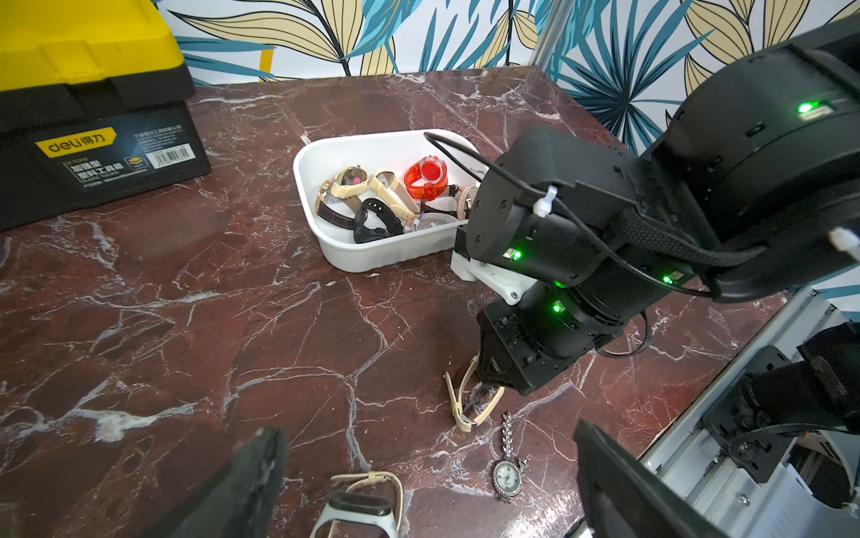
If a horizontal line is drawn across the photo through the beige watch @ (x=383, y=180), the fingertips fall below it.
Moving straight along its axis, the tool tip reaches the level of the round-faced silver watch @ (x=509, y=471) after 11 cm.
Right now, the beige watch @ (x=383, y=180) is 37 cm from the gripper tips.
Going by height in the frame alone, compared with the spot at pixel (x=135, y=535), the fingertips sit higher.
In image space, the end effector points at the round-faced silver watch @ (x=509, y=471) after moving down.
